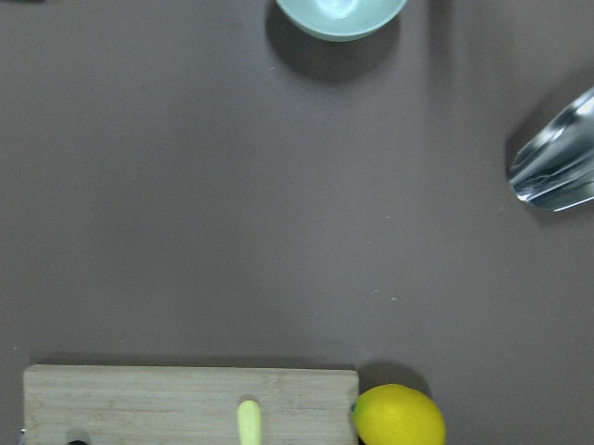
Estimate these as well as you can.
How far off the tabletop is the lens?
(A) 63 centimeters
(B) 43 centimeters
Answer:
B
